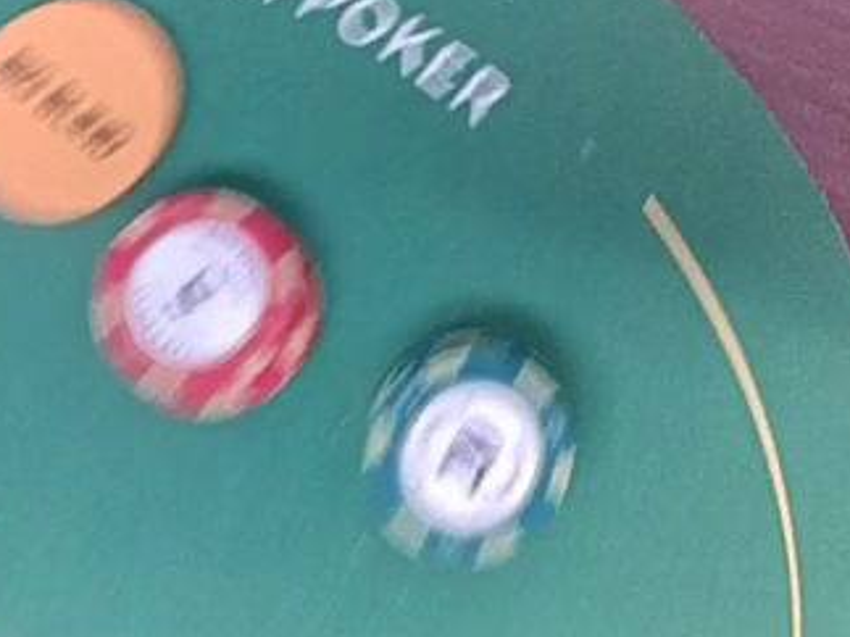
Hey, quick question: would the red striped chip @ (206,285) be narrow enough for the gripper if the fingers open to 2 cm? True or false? false
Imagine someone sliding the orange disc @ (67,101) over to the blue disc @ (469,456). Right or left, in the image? right
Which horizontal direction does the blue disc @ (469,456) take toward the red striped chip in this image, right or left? left
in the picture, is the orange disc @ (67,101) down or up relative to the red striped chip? up
